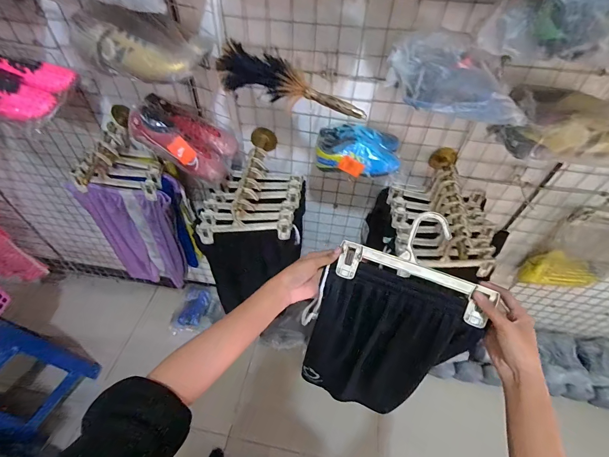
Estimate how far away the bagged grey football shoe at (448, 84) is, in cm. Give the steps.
Opposite edges: (387, 82), (522, 109)
True span across the view ≈ 24.8 cm
Apparent span = √((522 - 387)² + (109 - 82)²) = 138 px
Focal length ≈ 300 px
Depth = focal length · true span / apparent span = 300 · 24.8 / 138 = 53.9 cm
